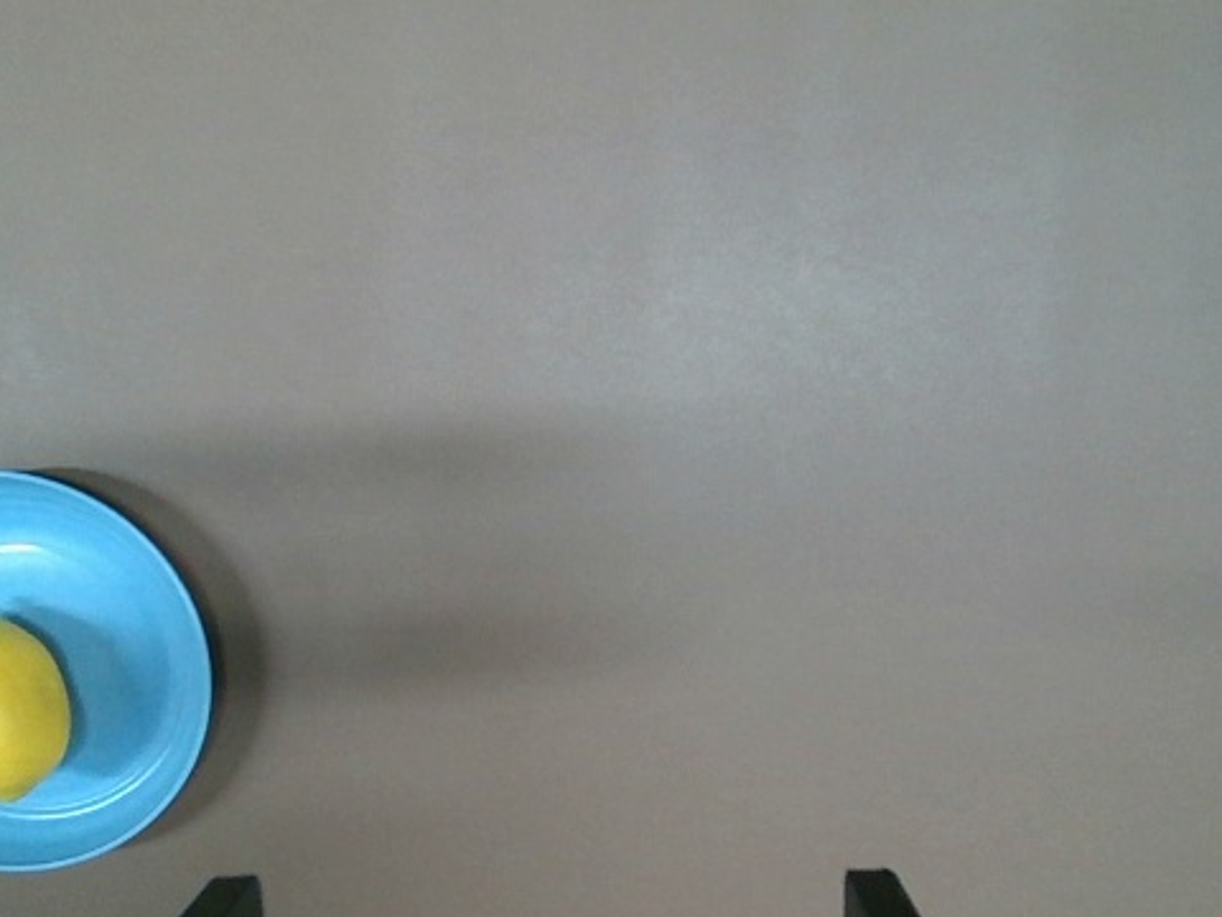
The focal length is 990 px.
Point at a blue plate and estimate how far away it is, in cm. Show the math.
Location: (14, 546)
Opposite edges: (6, 472), (6, 869)
Size in pixels = 869 - 472 = 397 px
Actual size ≈ 19.7 cm
Depth = focal length * actual size / size in pixels = 990 * 19.7 / 397 = 49.1 cm
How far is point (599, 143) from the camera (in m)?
0.46
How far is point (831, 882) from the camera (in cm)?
52.1
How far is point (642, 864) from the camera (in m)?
0.52
